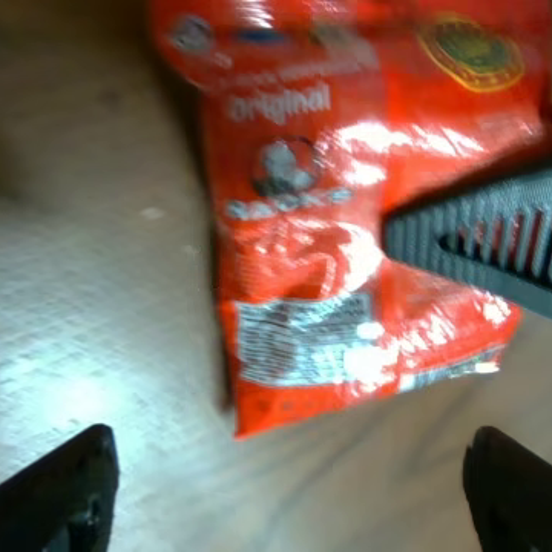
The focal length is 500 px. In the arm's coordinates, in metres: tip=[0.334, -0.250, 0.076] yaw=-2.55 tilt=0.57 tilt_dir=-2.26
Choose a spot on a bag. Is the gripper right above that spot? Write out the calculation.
Bag: pixel (370, 97)
Where the gripper would land: (149, 311)
Gap right in the image: about 0.048 m
Gap up in the image: about 0.066 m
Image right, in the arm's axes = (cos(yaw), sin(yaw)) = (cos(-2.55), sin(-2.55)) = (-0.830, -0.558)
Image up, in the arm's axes = (-sin(yaw), cos(yaw)) = (0.558, -0.830)
Move = gap right * image right + gap up * image up = 0.048 * (-0.830, -0.558) + 0.066 * (0.558, -0.830) = (-0.003, -0.082) m
New position = tip + move = (0.334, -0.250) + (-0.003, -0.082) = (0.331, -0.332) m
Distance to move = sqrt((-0.003)^2 + (-0.082)^2) = 0.082 m
Lined up (within 0.02 m)? 0.082 >= 0.02, so no
